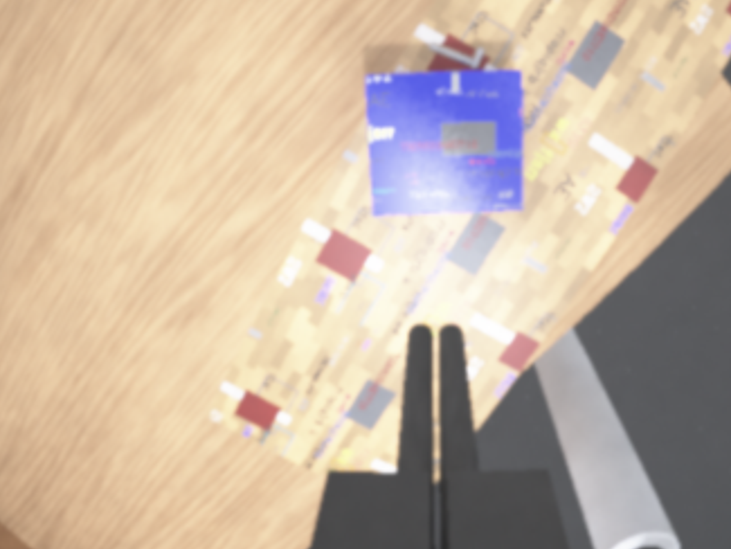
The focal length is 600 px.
does the hex key at (459, 57) sit closer to the lens than point (136, 478) does Yes.
does the box at (446, 142) sit closer to the lens than point (50, 145) does Yes.
distance from camera to point (527, 32)? 40.9 centimetres.
From where this photo was taken, how far away is point (545, 118)? 42.9 centimetres.
